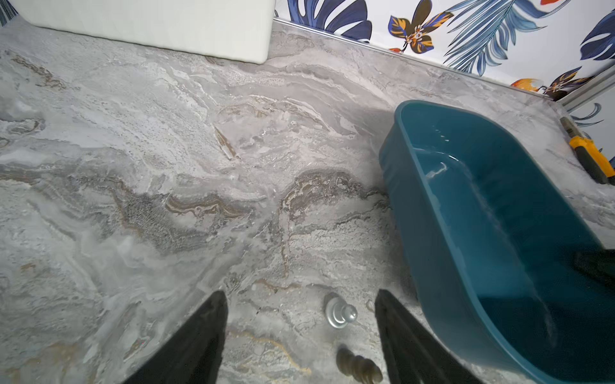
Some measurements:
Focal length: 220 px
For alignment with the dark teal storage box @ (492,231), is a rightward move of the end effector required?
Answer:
yes
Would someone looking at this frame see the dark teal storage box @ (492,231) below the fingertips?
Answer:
no
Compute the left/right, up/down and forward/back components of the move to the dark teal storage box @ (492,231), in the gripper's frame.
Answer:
right 234 mm, down 83 mm, forward 149 mm
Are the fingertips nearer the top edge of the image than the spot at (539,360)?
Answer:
yes
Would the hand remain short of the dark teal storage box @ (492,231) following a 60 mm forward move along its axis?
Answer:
yes
